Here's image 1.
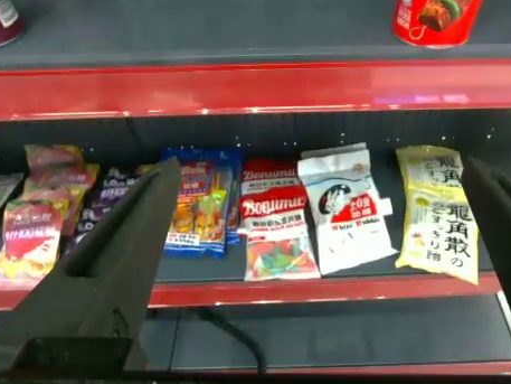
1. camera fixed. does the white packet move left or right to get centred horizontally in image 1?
Left
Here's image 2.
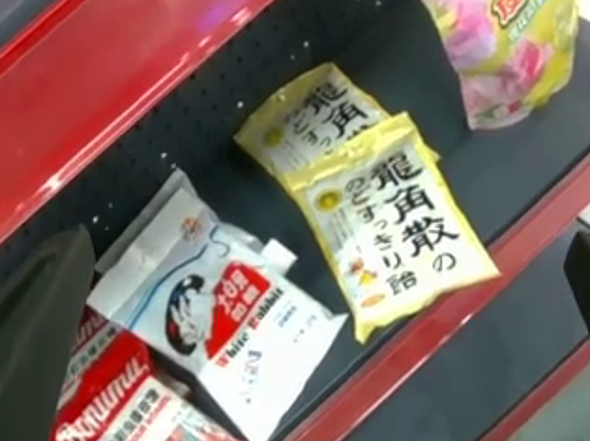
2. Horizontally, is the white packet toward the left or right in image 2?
Left
